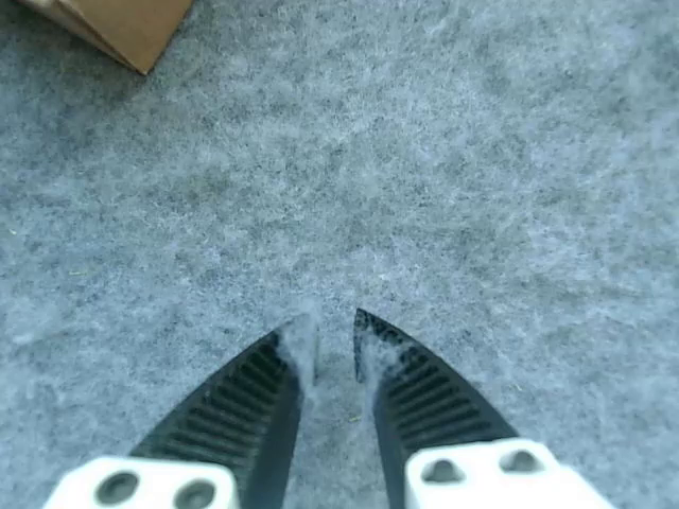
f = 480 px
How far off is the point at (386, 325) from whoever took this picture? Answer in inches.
4.5 inches
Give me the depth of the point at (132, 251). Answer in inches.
5.5 inches
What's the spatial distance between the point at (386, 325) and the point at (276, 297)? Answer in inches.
1.4 inches
